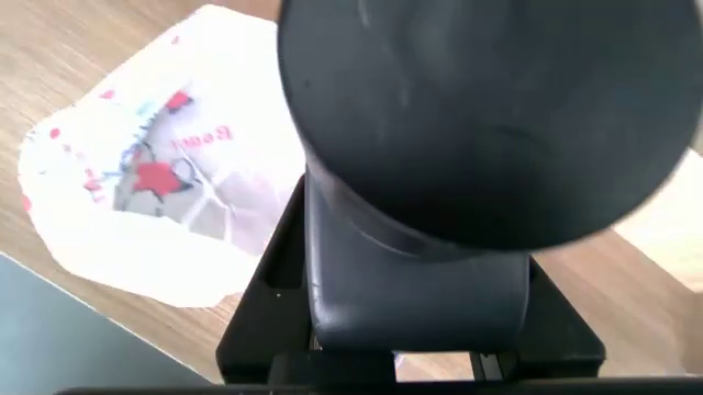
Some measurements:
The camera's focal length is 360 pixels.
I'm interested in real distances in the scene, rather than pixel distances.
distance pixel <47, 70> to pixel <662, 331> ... 0.94 m
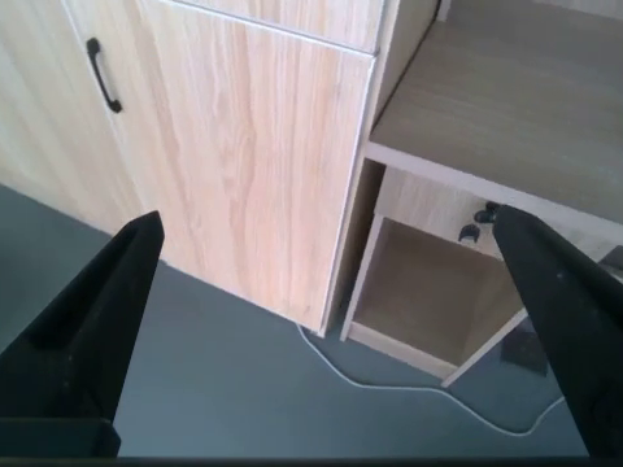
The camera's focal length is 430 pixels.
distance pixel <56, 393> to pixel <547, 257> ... 0.11 m
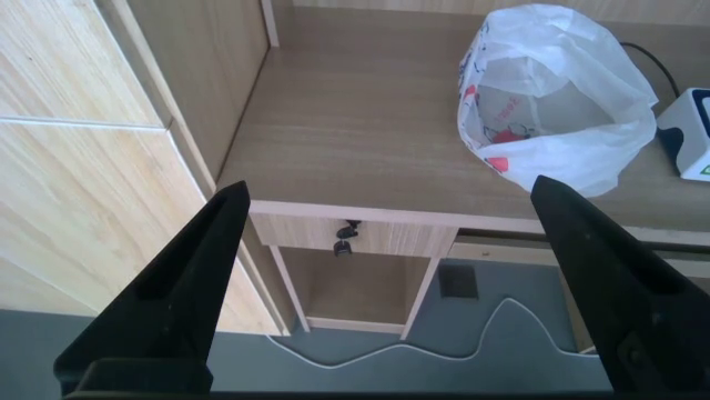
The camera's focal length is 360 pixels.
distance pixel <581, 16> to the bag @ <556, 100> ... 0.12 m
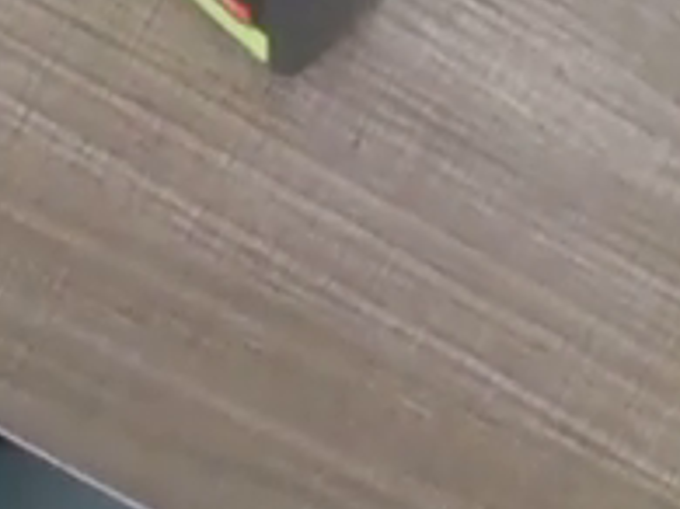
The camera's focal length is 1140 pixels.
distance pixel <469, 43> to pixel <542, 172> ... 0.03 m
